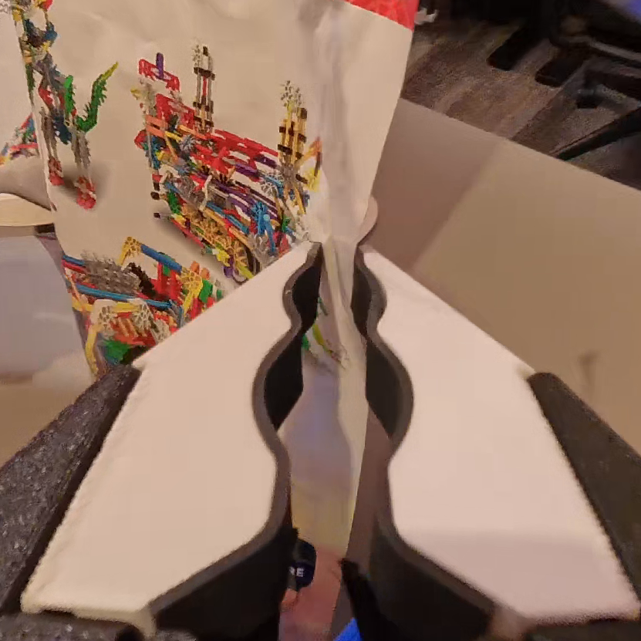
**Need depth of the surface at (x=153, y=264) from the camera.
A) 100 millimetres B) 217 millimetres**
B

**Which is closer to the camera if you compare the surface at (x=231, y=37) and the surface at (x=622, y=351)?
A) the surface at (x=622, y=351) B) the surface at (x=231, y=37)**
B

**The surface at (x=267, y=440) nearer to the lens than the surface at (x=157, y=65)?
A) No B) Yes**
B

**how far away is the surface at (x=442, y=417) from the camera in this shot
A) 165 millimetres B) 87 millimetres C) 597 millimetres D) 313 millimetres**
B

